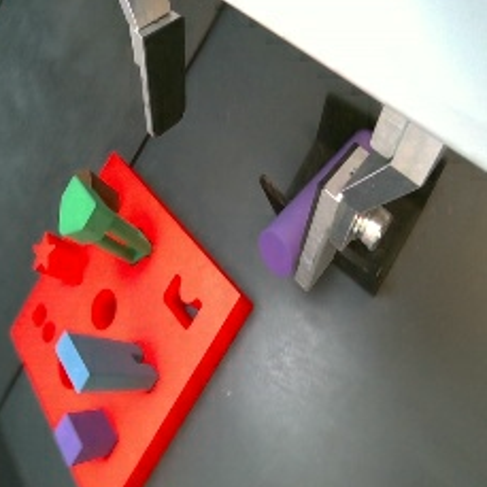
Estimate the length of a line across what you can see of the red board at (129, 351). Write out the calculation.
Physical size: about 24.6 cm
Endpoints: (32, 292), (199, 394)
Size in pixels = sqrt((199 - 32)^2 + (394 - 292)^2) = 196 px
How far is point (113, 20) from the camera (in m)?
0.428
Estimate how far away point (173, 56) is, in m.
0.159
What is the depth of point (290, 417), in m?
0.328
